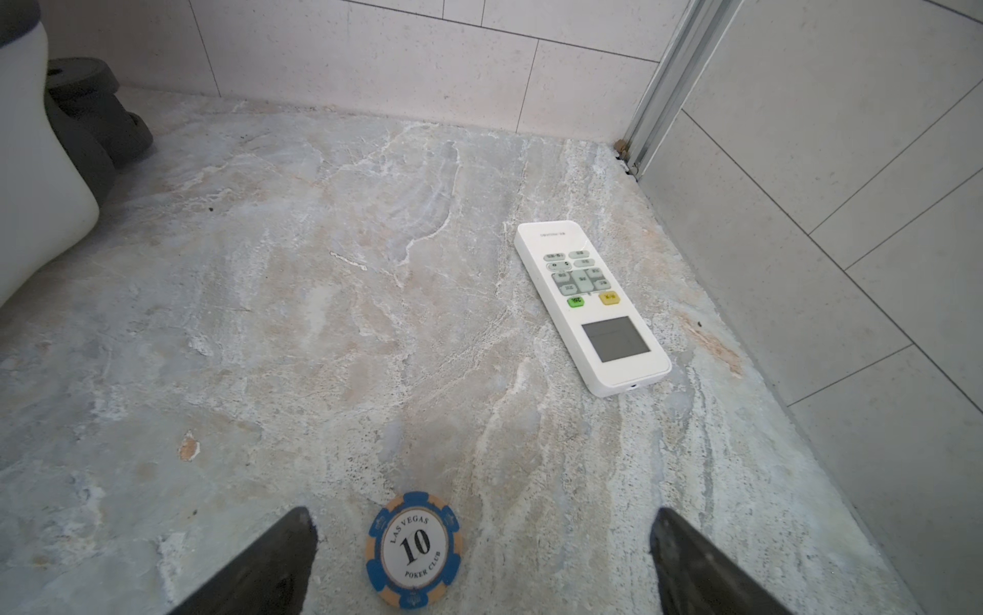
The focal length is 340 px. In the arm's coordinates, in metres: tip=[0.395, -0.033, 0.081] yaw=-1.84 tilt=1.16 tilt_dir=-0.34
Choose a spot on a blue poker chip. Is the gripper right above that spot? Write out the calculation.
Blue poker chip: pixel (414, 545)
Where the gripper would land: (443, 567)
Error right in the picture ≈ -0.013 m
Error up in the picture ≈ 0.008 m
Picture right, in the arm's axes = (cos(yaw), sin(yaw)) = (cos(-1.84), sin(-1.84)) = (-0.266, -0.964)
Picture up, in the arm's axes = (-sin(yaw), cos(yaw)) = (0.964, -0.266)
Move = error right × picture right + error up × picture up = -0.013 × (-0.266, -0.964) + 0.008 × (0.964, -0.266) = (0.011, 0.010) m
Target = tip + move = (0.395, -0.033) + (0.011, 0.010) = (0.406, -0.023) m
Length of the move = √(0.011² + 0.010²) = 0.015 m
Lined up (within 0.02 m)? 0.015 < 0.02, so yes
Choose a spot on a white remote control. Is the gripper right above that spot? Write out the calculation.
White remote control: pixel (616, 351)
Where the gripper would land: (443, 567)
Error right in the picture ≈ 0.099 m
Error up in the picture ≈ 0.103 m
Picture right, in the arm's axes = (cos(yaw), sin(yaw)) = (cos(-1.84), sin(-1.84)) = (-0.266, -0.964)
Picture up, in the arm's axes = (-sin(yaw), cos(yaw)) = (0.964, -0.266)
Move = error right × picture right + error up × picture up = 0.099 × (-0.266, -0.964) + 0.103 × (0.964, -0.266) = (0.073, -0.123) m
Target = tip + move = (0.395, -0.033) + (0.073, -0.123) = (0.468, -0.156) m
Length of the move = √(0.073² + (-0.123)²) = 0.143 m
Lined up (within 0.02 m)? 0.143 ≥ 0.02, so no
